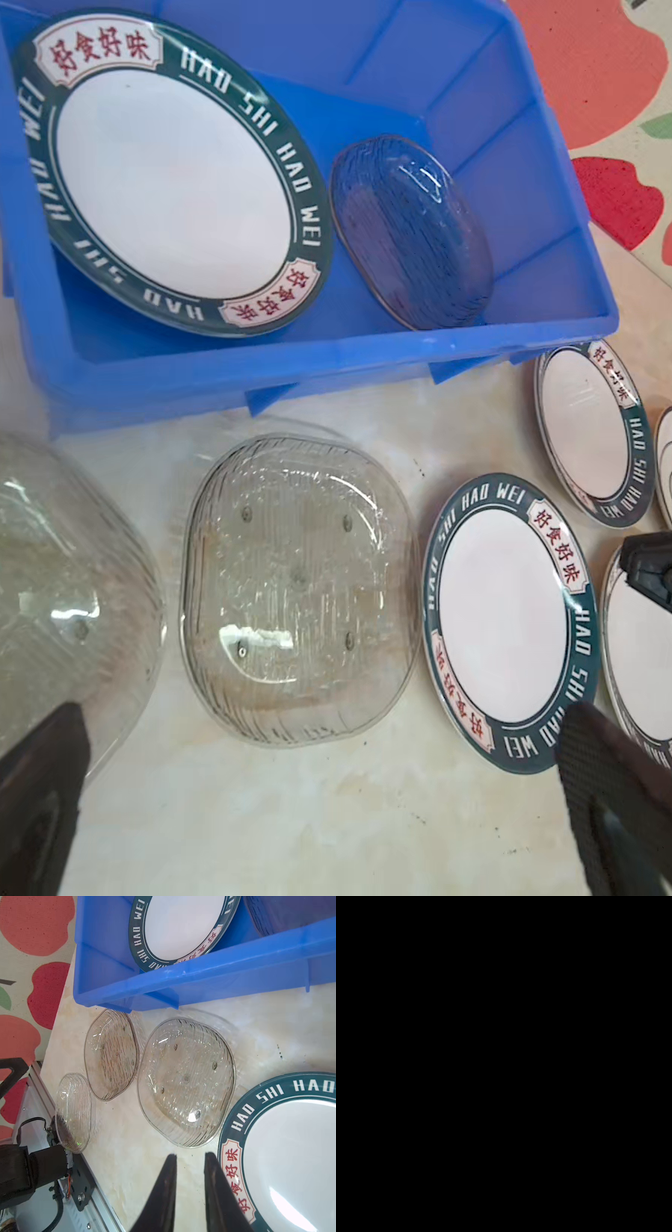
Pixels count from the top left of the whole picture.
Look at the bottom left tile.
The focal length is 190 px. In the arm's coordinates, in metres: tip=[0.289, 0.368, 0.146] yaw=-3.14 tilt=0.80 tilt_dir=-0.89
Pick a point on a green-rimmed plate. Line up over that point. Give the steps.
Green-rimmed plate: pixel (326, 1158)
Where the gripper would land: (251, 1121)
Error right in the image ≈ 0.062 m
Error up in the image ≈ -0.025 m
Image right, in the arm's axes = (cos(yaw), sin(yaw)) = (cos(-3.14), sin(-3.14)) = (-1.000, -0.002)
Image up, in the arm's axes = (-sin(yaw), cos(yaw)) = (0.002, -1.000)
Move = error right × image right + error up × image up = 0.062 × (-1.000, -0.002) + (-0.025) × (0.002, -1.000) = (-0.062, 0.025) m
Target = tip + move = (0.289, 0.368) + (-0.062, 0.025) = (0.227, 0.393) m
Length of the move = √((-0.062)² + 0.025²) = 0.067 m
Lined up before moving (within 0.02 m)? 0.067 ≥ 0.02, so no
